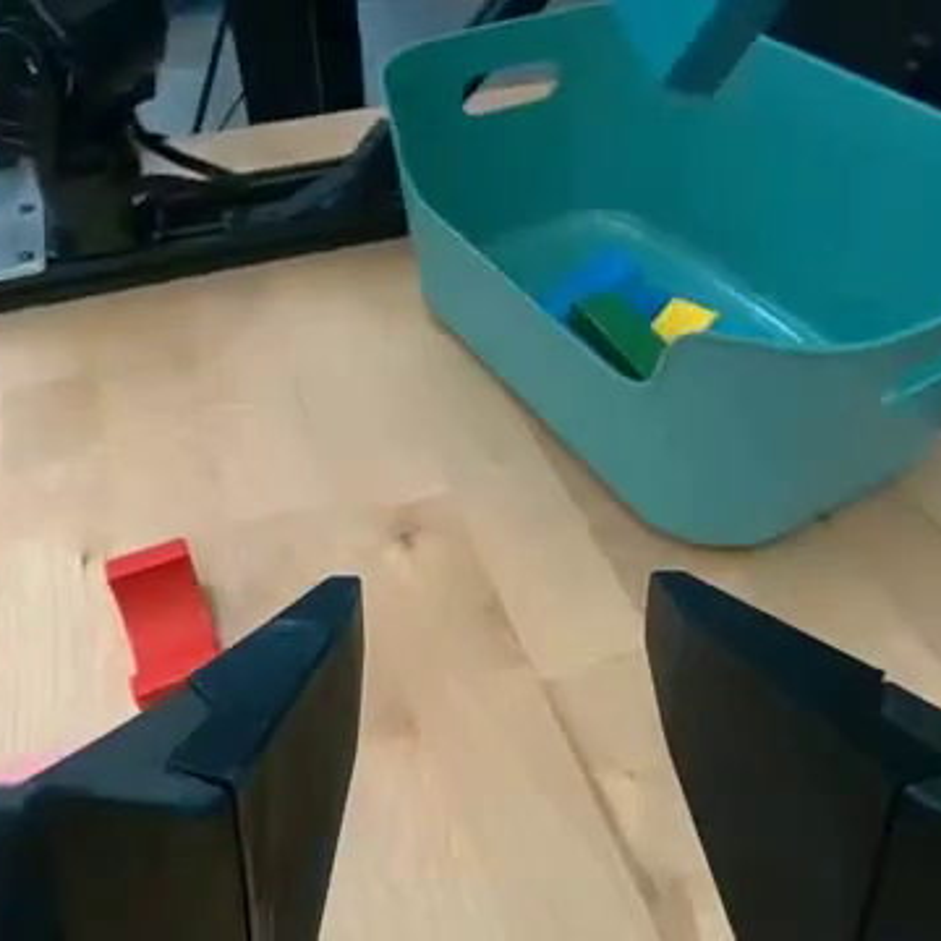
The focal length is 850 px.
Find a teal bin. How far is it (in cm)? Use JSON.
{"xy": [733, 236], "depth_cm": 45.8}
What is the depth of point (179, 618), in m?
0.309
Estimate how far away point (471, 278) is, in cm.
37.6
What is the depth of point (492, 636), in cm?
31.9
